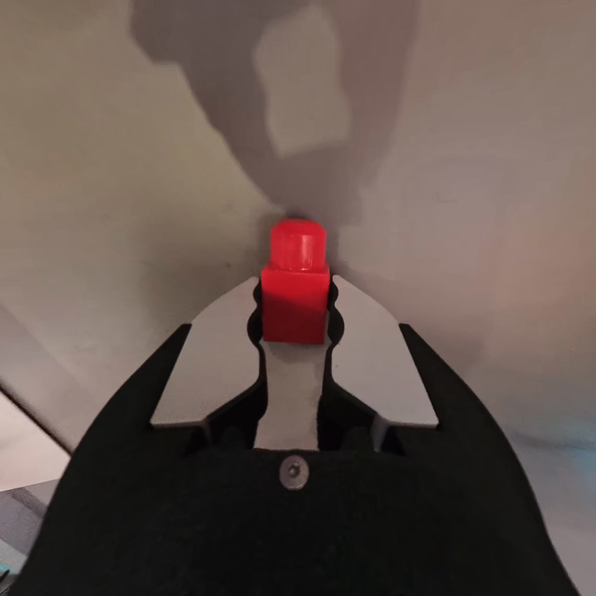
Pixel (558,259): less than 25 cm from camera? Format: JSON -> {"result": true}
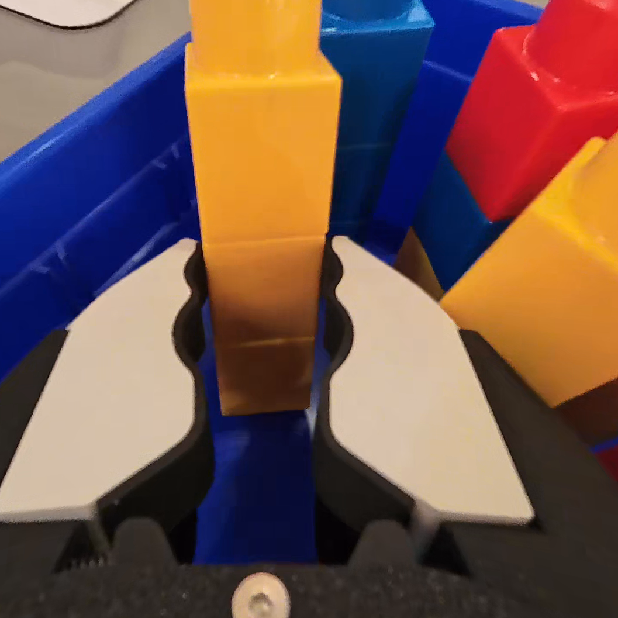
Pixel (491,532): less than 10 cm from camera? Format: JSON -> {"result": true}
